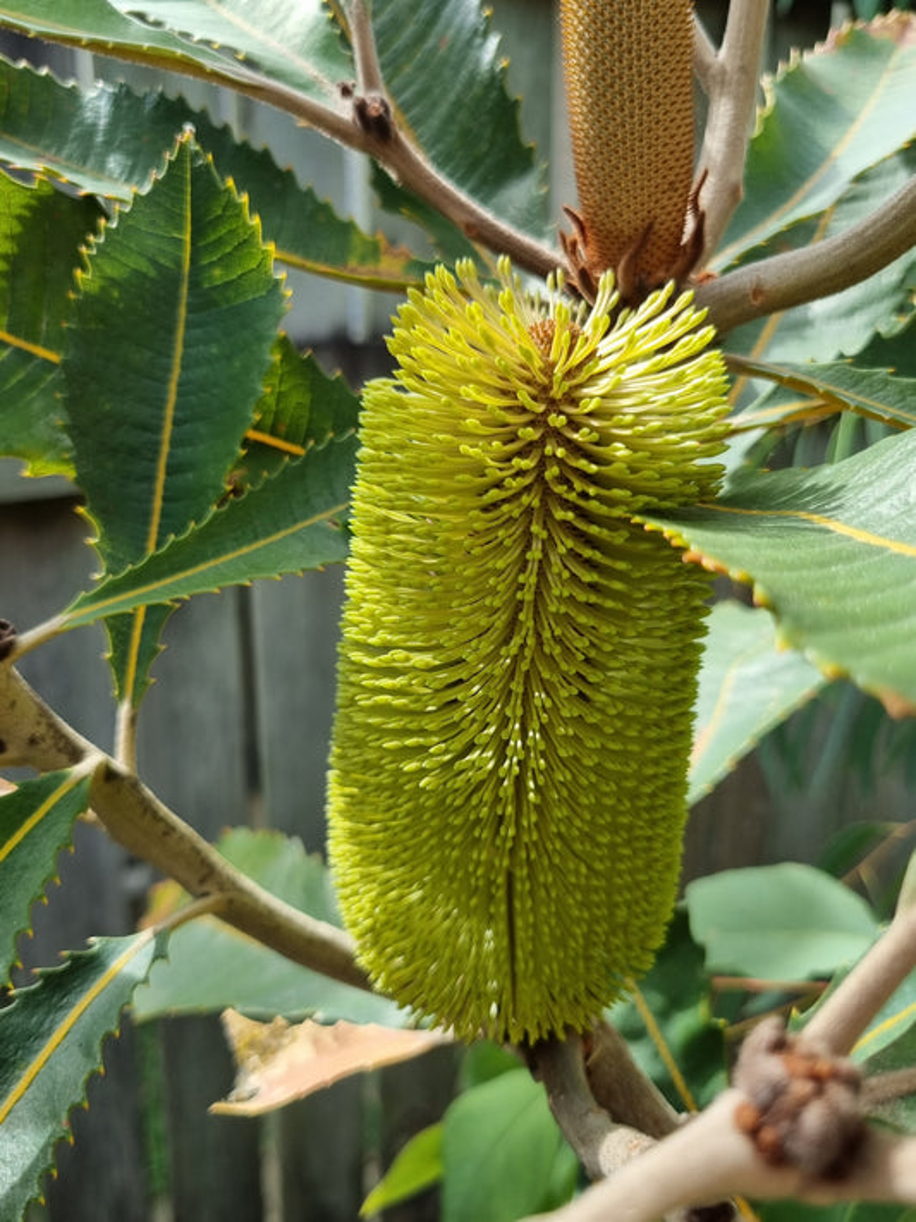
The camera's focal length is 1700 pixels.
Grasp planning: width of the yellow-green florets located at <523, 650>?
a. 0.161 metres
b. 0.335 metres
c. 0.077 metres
c
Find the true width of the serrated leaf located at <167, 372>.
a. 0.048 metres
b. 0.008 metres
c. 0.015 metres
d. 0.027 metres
a
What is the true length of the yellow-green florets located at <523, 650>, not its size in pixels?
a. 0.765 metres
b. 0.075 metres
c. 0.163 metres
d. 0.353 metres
c
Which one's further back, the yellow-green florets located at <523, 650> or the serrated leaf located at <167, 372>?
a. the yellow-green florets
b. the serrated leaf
b
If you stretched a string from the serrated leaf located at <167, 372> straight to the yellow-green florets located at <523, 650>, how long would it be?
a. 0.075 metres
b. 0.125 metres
b
